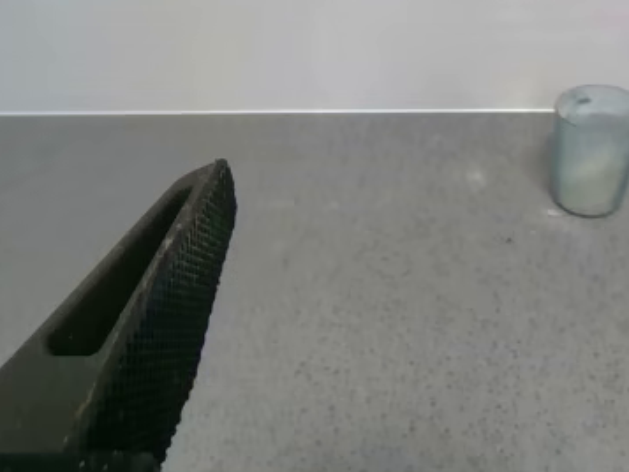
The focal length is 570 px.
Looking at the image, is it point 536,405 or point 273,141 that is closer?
point 536,405

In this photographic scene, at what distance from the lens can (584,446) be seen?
1.248 feet

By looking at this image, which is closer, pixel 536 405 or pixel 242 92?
pixel 536 405

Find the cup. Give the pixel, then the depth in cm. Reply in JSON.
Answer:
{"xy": [601, 152], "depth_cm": 47.8}

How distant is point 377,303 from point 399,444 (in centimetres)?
13.4

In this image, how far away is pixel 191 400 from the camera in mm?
476

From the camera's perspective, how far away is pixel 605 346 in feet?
1.417

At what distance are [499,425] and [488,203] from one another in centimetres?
24.8

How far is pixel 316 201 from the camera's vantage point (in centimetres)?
63.0

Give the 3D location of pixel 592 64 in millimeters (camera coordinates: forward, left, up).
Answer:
(624, -328, 203)

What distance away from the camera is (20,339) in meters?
0.560

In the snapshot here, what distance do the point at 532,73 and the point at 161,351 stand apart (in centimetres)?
66.5

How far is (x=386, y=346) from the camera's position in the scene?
47.5 centimetres

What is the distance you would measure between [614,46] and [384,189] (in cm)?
31.3

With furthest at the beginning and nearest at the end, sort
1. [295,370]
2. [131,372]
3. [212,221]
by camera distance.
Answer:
[295,370] > [212,221] > [131,372]

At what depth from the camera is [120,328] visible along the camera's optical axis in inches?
3.25

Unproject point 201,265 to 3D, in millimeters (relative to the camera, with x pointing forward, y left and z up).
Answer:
(105, 19, -5)

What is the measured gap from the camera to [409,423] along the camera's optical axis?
1.384ft
